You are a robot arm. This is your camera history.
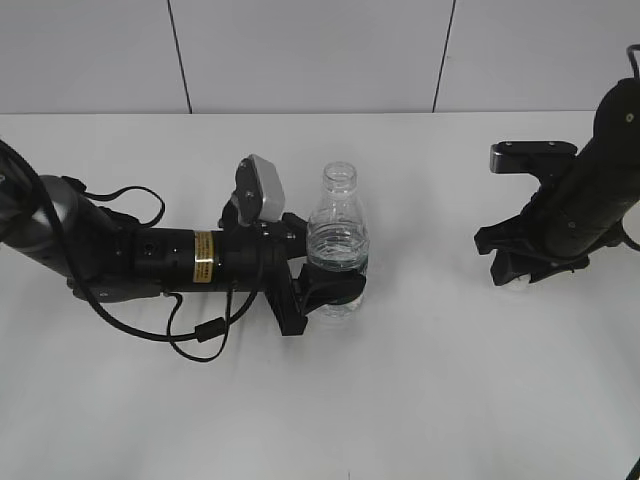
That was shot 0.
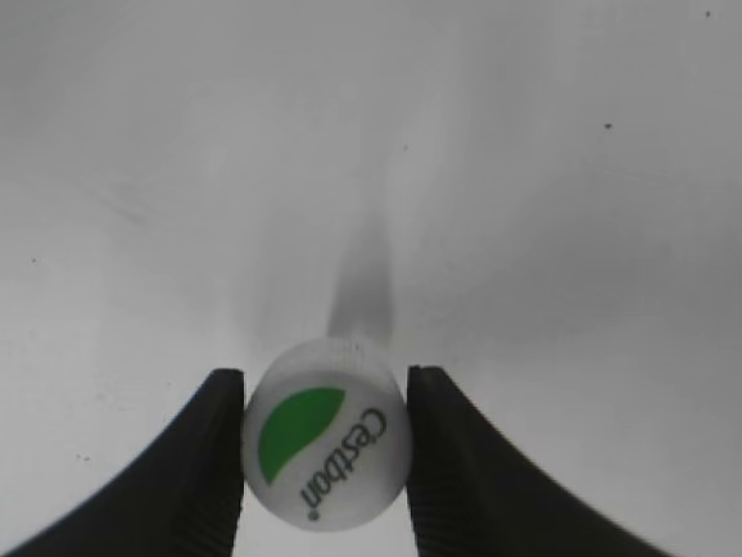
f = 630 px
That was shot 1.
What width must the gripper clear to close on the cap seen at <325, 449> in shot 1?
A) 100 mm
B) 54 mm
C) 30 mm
C
